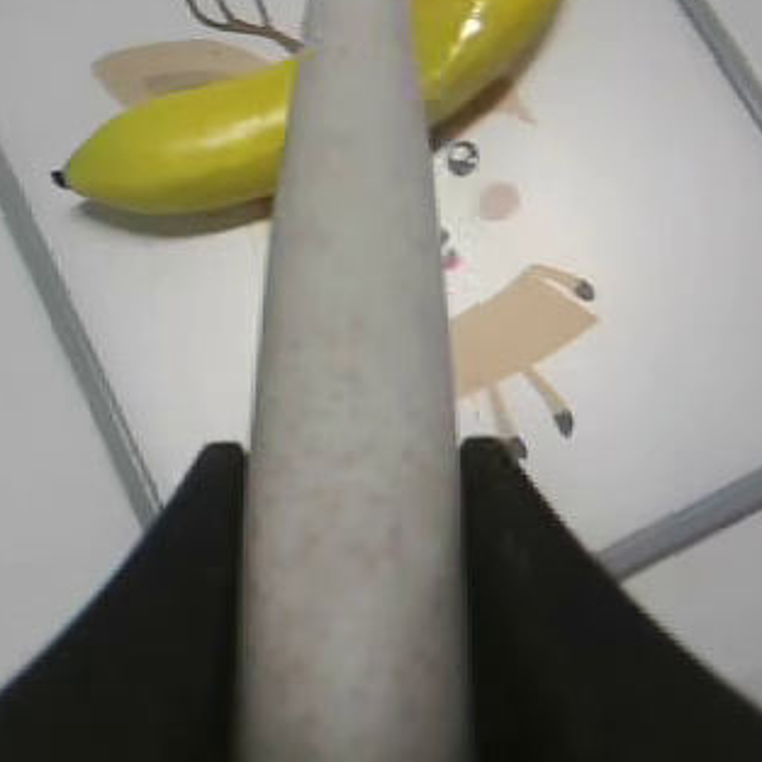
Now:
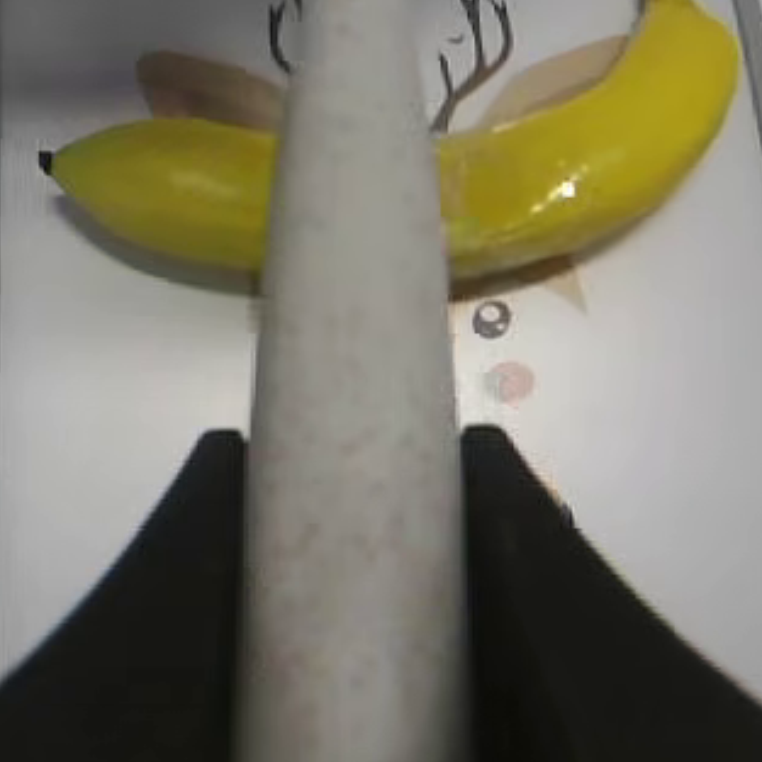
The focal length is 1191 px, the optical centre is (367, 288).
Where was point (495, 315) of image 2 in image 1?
[465, 153]
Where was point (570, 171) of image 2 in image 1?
[470, 9]
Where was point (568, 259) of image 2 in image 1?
[505, 80]
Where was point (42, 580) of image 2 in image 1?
hidden
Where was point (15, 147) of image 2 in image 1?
[28, 181]
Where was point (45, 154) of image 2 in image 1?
[55, 173]
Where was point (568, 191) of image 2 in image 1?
[474, 26]
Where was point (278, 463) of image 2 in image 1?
moved
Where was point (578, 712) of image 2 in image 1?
on the gripper
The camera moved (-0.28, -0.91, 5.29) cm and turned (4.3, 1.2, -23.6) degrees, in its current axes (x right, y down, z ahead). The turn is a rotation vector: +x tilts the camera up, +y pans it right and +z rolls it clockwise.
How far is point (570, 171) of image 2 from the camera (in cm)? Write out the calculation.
Match in image 1: (470, 9)
Lens distortion: small
With the camera's turn undone = (470, 9) rotated by (-4.3, -1.2, 23.6) degrees = (528, 158)
Shift in x = 528 - 570 = -42 px
Pixels from centre = 528 - 367 = 161 px
Depth = (focal length · move right - pixels from centre · move ahead) / shift = (1191 · (-0.28) - 161 · 5.29) / (-42) = (-333.48 - 851.69) / (-42) = -1185.17 / (-42) = 28.2 cm
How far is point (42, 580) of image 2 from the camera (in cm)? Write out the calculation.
Match in image 1: hidden, so can't triangulate
Depth ≈ 28.1 cm
